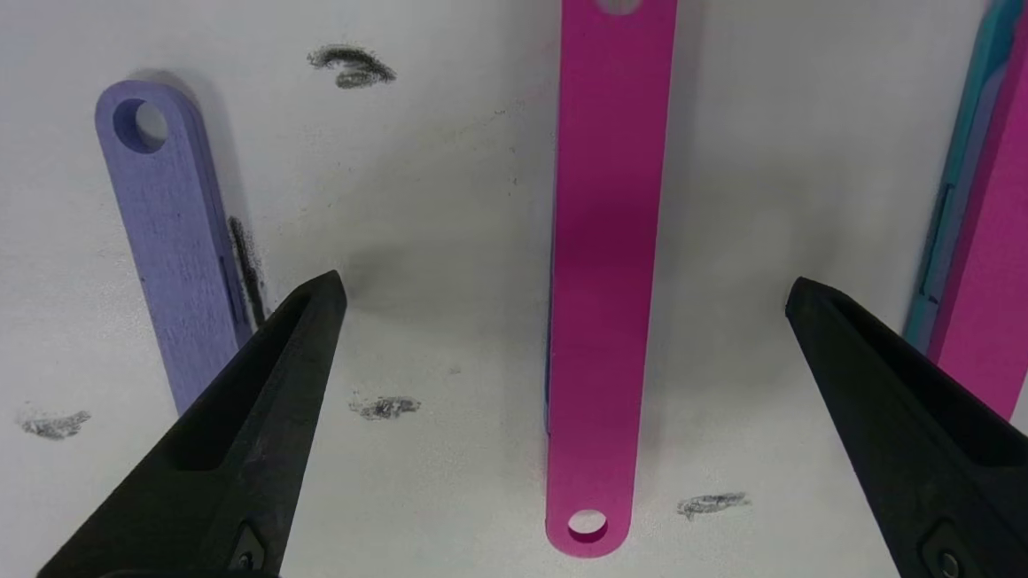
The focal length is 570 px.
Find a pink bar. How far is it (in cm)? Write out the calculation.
Location: (605, 265)
Edges: (551, 276), (652, 280)
Apparent span = √((652 - 551)² + (280 - 276)²) = 101 px
Physical span ≈ 2.0 cm
Depth = focal length × physical span / apparent span = 570 × 2.0 / 101 = 11.3 cm
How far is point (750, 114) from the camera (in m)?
0.117
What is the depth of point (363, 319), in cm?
13.1
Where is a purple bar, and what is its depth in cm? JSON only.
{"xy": [176, 248], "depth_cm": 11.9}
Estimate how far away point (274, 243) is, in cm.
12.6
